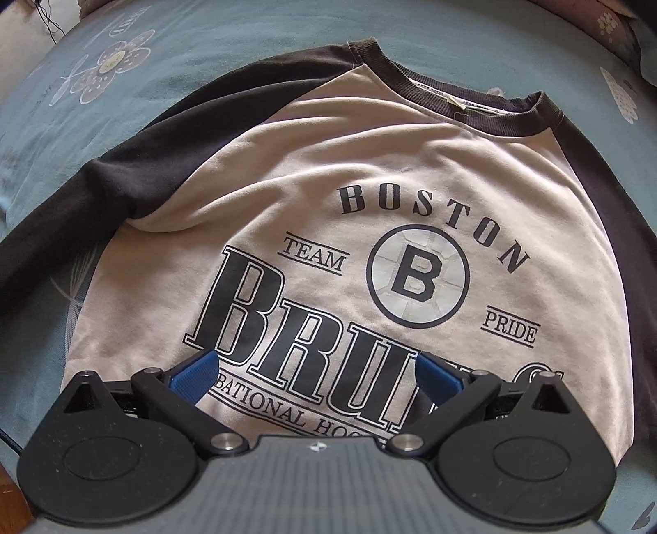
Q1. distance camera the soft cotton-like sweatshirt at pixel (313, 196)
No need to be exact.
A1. 7 inches

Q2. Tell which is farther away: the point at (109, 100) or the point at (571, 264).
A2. the point at (109, 100)

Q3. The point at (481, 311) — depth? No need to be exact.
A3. 6 inches

